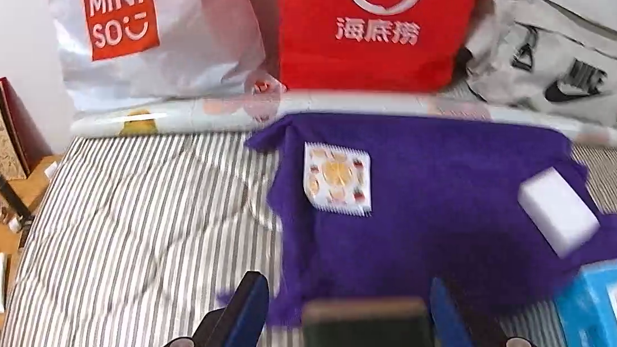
**Question:** Someone faces the lens and wants the white sponge. Starting from the small patterned packet at (334, 174), which way should they reach, their right or left?
[A] left
[B] right
**Answer:** A

**Question:** Consider two statements: the small patterned packet at (334, 174) is to the right of the white sponge, and the small patterned packet at (334, 174) is to the left of the white sponge. Which statement fails, the second claim or the first claim?
[A] the first claim
[B] the second claim
**Answer:** A

**Question:** Hit the purple towel at (447, 215) sideways toward the farthest side edge of the frame. Which way is that, right or left?
[A] right
[B] left
**Answer:** B

